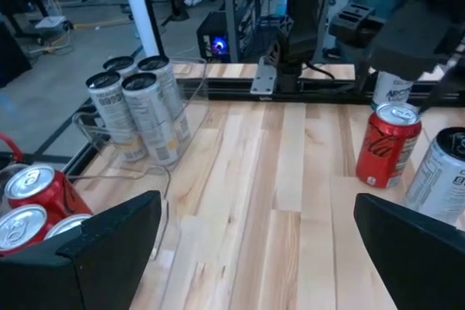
Query: If you use the silver can near [461, 160] as a reference, is the red soda can near [20, 229] on the left or the right in the photo?
Result: left
Query: Looking from the silver can near [461, 160] in the image, is the red soda can near [20, 229] up or down?
Result: down
Query: If the gripper travels 30 cm the way it's pointing, do its fingertips stop short of the point level with the silver can near [461, 160]? Write 1 for yes and 0 for no.
Result: 0
Query: Does pushing the gripper 20 cm ahead make its fingertips overshoot the red soda can near [20, 229]? Write 1 for yes and 0 for no.
Result: 1
